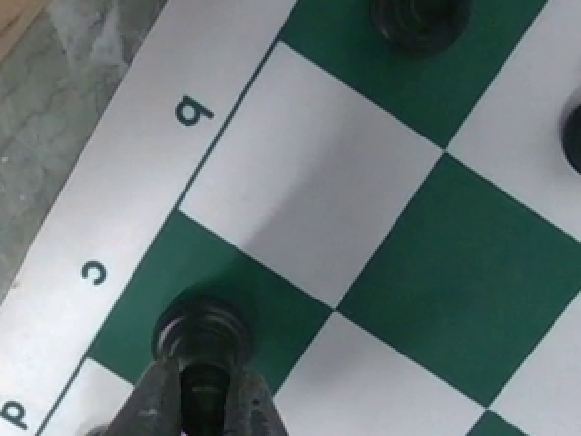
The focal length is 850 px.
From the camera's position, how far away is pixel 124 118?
162mm

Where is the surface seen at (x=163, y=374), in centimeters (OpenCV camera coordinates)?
(-2.0, 2.5, 13.3)

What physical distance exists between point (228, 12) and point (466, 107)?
1.83 inches

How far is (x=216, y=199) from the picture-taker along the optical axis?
0.538 ft

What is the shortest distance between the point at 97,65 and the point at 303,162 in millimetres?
43

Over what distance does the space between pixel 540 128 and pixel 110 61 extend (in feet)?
0.264

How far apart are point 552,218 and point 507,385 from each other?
0.034 metres

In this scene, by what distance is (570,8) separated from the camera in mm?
154

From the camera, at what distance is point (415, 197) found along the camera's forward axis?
0.162 metres

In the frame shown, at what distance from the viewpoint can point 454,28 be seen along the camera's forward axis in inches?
5.95

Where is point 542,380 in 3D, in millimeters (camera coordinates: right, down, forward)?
(50, 32, 168)

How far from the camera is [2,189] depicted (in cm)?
16.7

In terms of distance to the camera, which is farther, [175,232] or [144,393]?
[175,232]

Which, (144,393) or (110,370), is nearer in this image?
(144,393)

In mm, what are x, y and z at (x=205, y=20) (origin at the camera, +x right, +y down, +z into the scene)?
(-16, -36, 158)

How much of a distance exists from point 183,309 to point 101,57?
0.050m

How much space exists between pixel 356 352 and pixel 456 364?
0.065 feet

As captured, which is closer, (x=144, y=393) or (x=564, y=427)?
(x=144, y=393)

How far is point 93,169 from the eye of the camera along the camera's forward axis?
0.164 meters

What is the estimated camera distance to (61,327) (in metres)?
0.171

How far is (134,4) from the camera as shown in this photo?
0.159 m
